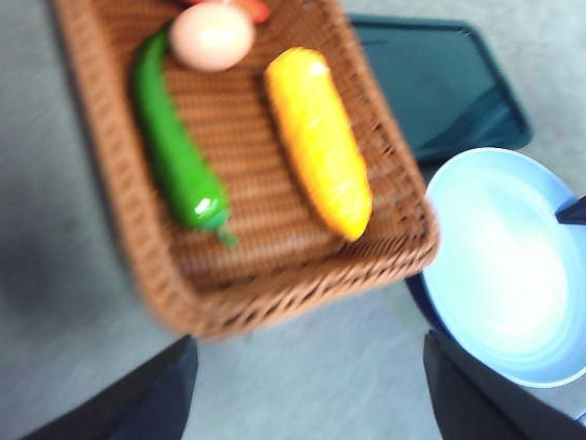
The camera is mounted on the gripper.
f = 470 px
lens-to-point at (580, 265) distance (centimetres): 42.4
line length the corn seen at (317, 140) to the green pepper seen at (174, 149) (centimetres): 9.3
the point at (585, 367) distance from lens (centimetres): 36.2
range to the corn seen at (317, 140) (centimetres): 31.9
the point at (29, 182) depth (from camera) (centimetres): 28.8
the green pepper seen at (174, 149) distance from lens (centimetres): 28.7
the point at (272, 417) range from camera (centimetres): 28.6
Distance (the point at (580, 265), the point at (272, 417)) (centimetres): 31.8
